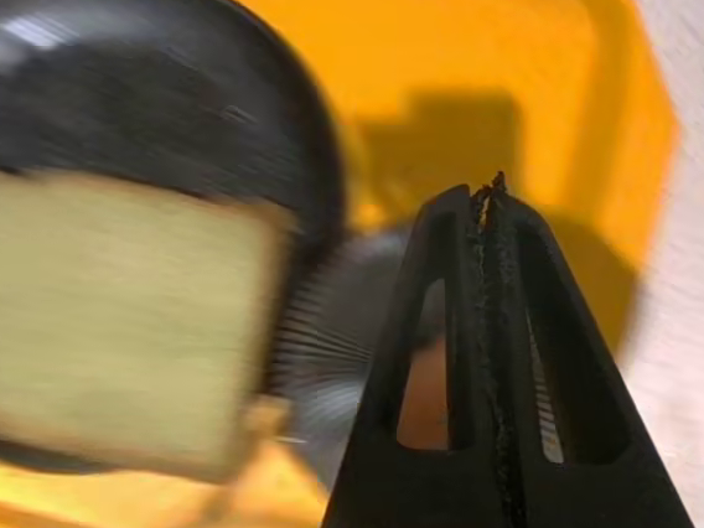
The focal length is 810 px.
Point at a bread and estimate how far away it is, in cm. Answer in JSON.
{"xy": [79, 305], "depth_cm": 29.7}
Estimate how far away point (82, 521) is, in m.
0.320
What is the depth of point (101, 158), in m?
0.320
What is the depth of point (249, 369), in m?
0.300
